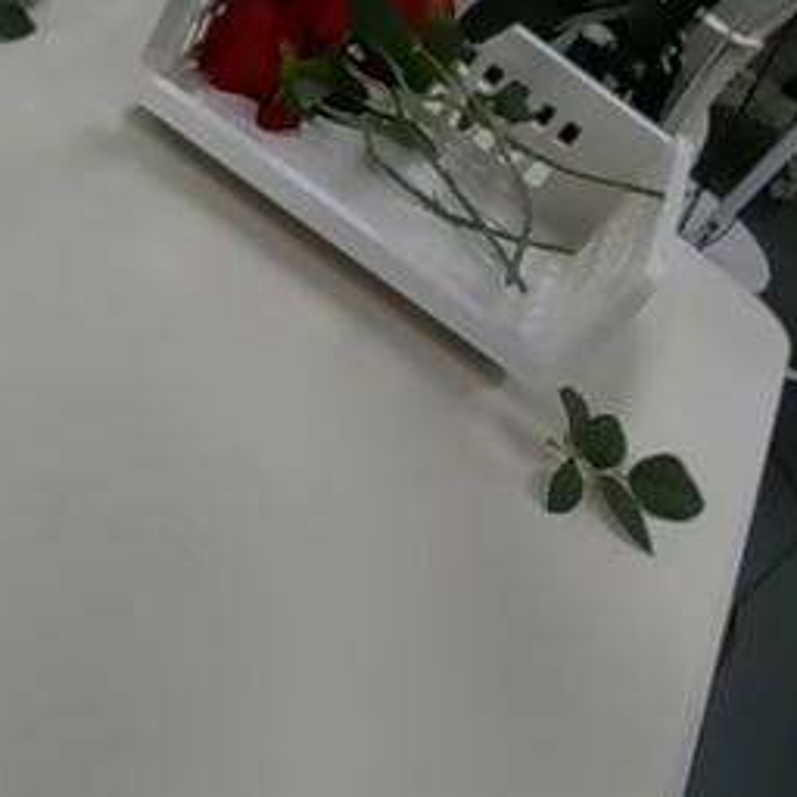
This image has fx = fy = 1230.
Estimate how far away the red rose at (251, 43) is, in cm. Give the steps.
True size ~ 5.2 cm
Opposite edges: (207, 31), (279, 51)
Size in the image = sqrt((279 - 207)**2 + (51 - 31)**2) = 75 px
Depth = focal length * true size / size in the image = 1230 * 5.2 / 75 = 85.3 cm
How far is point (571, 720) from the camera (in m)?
0.637
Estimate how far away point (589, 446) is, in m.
0.805
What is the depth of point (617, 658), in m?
0.690
